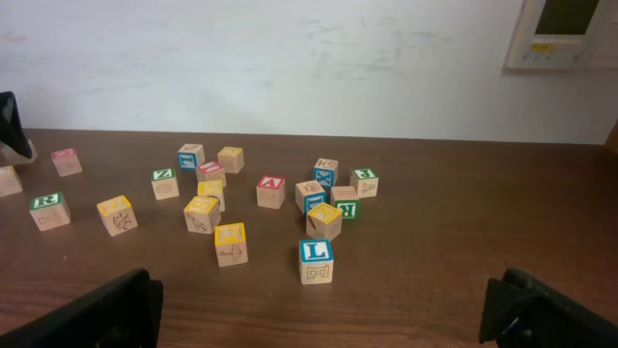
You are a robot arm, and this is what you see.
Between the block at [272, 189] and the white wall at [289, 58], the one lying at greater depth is the white wall.
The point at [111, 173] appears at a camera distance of 49.8cm.
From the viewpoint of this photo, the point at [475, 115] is 62.3cm away.
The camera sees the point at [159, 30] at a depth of 55.6cm.
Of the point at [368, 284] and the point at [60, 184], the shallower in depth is the point at [368, 284].
